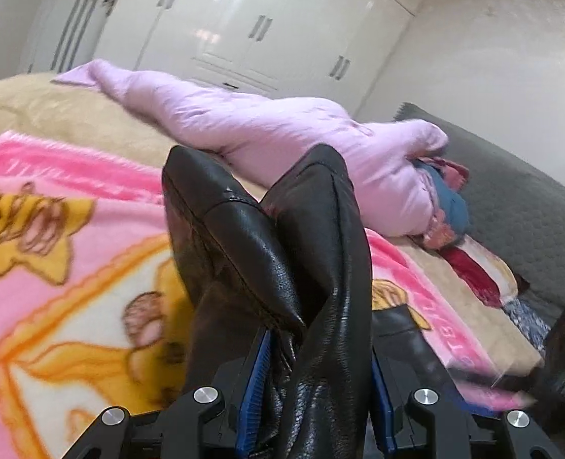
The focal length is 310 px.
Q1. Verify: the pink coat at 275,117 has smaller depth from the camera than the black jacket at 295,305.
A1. No.

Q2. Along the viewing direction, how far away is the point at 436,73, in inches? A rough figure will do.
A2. 81 in.

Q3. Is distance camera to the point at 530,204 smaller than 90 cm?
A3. No.

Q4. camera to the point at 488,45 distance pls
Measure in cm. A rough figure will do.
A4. 164 cm.

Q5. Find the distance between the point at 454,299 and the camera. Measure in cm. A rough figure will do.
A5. 78 cm.

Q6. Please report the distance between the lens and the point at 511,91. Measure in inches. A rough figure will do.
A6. 58 in.

